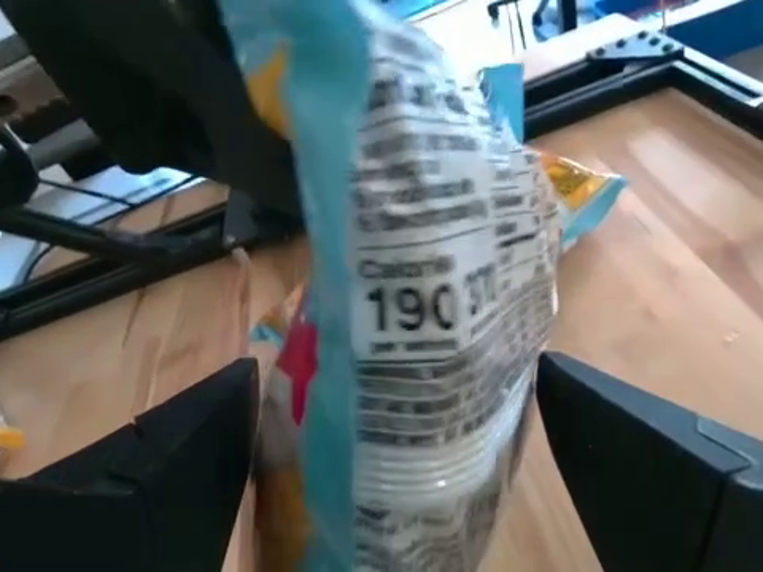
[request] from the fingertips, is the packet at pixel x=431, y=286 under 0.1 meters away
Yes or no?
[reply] Yes.
